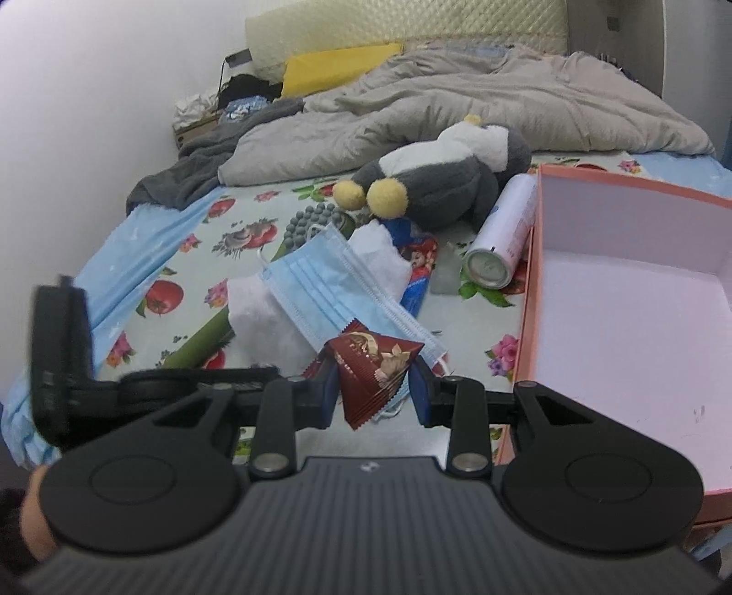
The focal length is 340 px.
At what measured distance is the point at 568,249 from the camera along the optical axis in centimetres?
37.8

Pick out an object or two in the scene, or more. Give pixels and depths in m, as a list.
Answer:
- white spray can [498, 238]: 0.351 m
- crumpled grey duvet [457, 110]: 0.583 m
- brown snack packet [372, 371]: 0.131 m
- salmon box [640, 298]: 0.303 m
- mask [334, 293]: 0.318 m

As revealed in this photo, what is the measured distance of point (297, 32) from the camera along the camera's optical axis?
1.464 meters

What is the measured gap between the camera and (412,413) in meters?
0.281

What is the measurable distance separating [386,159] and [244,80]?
163.9 centimetres

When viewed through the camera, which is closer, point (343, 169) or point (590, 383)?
point (590, 383)

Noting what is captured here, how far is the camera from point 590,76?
766mm

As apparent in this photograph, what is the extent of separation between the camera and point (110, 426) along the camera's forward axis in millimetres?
112

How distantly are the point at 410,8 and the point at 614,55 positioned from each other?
1.231m

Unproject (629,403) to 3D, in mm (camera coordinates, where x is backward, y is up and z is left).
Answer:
(-227, -109, -232)

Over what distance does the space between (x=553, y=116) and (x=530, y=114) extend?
0.051 m

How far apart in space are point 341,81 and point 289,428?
1676 millimetres

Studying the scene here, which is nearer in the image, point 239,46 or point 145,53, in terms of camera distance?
point 145,53

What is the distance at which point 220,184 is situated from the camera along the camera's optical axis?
759mm

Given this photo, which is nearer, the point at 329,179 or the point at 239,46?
the point at 329,179

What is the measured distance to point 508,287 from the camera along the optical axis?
0.372 m

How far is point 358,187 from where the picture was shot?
0.450 meters

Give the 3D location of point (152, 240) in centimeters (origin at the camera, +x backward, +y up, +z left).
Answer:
(-62.4, 9.3, 47.4)
